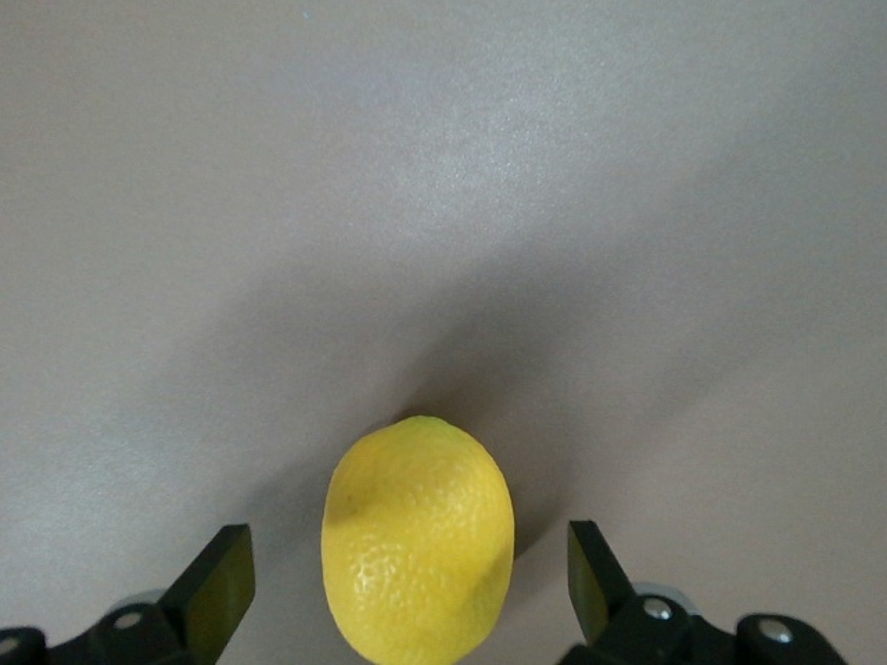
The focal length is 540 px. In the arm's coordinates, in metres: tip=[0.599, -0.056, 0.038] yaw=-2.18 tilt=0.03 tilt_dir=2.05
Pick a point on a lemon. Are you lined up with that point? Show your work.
Lemon: at (416, 541)
Where the gripper would land: (411, 530)
Error right in the image: about 0.003 m
Error up in the image: about 0.003 m
Image right, in the arm's axes = (cos(yaw), sin(yaw)) = (cos(-2.18), sin(-2.18)) = (-0.572, -0.820)
Image up, in the arm's axes = (-sin(yaw), cos(yaw)) = (0.820, -0.572)
Move = error right * image right + error up * image up = 0.003 * (-0.572, -0.820) + 0.003 * (0.820, -0.572) = (0.001, -0.004) m
New position = tip + move = (0.599, -0.056) + (0.001, -0.004) = (0.600, -0.060) m
Distance to move = sqrt(0.001^2 + (-0.004)^2) = 0.004 m
Lined up (within 0.02 m)? 0.004 < 0.02, so yes
